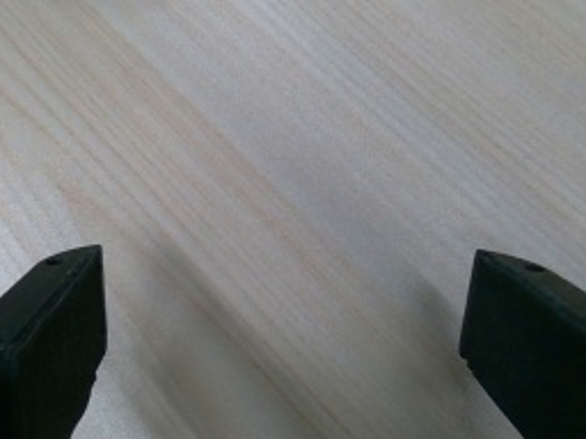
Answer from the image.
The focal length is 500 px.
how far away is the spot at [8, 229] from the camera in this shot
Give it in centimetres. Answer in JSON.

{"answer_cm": 12.0}

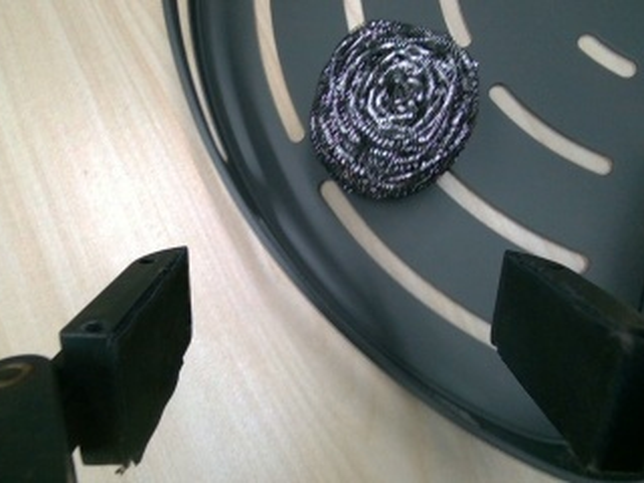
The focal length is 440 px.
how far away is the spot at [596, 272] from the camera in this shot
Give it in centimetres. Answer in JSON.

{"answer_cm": 17.5}

